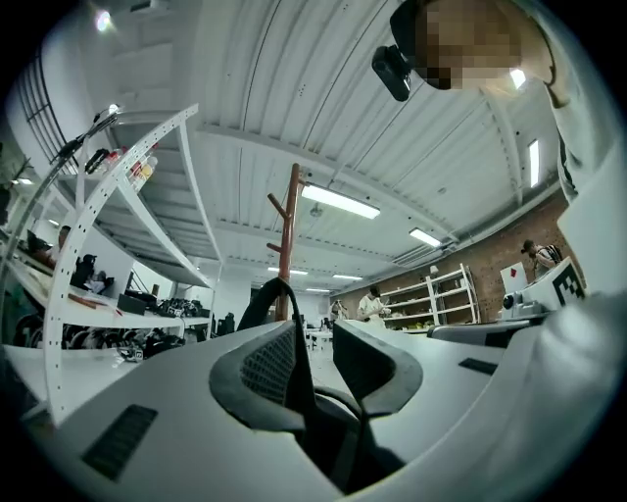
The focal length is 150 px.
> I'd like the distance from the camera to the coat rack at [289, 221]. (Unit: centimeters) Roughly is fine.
45 cm
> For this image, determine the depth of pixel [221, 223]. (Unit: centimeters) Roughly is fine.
278 cm
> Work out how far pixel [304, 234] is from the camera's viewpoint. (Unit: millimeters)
3276 mm
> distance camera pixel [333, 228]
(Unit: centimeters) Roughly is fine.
308 cm
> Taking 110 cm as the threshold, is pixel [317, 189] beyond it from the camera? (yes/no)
Yes
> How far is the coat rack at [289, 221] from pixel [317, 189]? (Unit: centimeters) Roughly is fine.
140 cm
